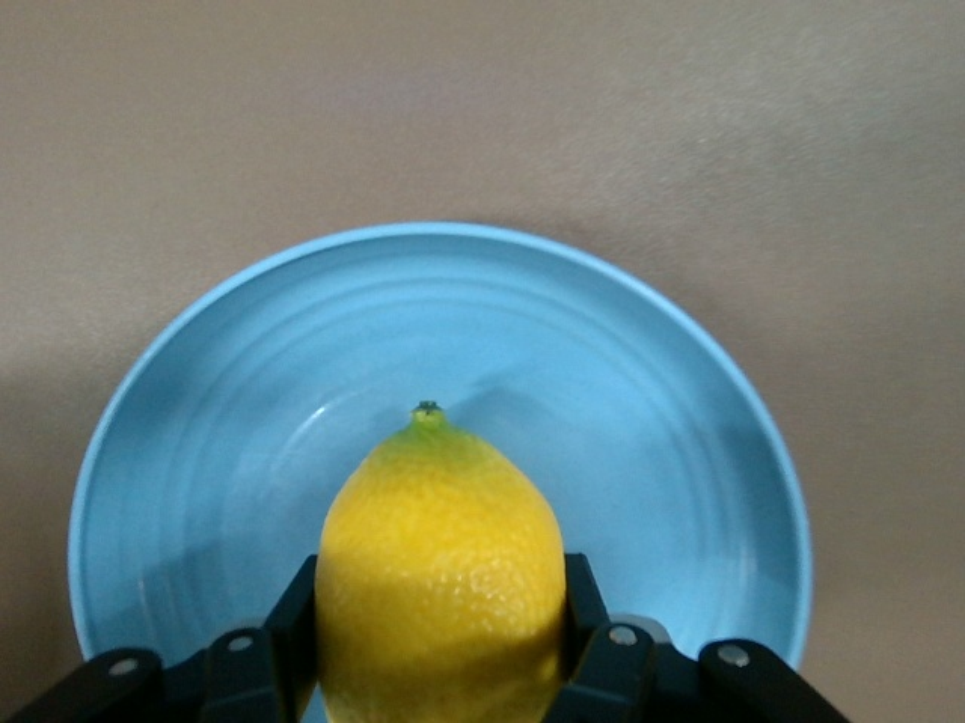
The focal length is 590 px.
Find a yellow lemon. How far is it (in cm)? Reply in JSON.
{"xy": [436, 558], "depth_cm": 11.2}
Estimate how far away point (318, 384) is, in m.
0.163
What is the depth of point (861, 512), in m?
0.174
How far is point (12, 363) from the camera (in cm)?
17.1
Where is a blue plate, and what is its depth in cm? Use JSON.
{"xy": [451, 315], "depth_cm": 15.7}
